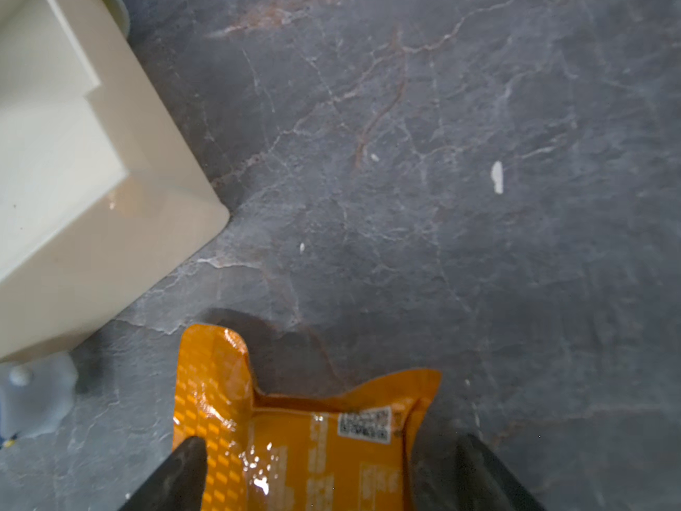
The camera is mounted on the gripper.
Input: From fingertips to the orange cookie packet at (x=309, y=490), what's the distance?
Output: About 1.1 centimetres.
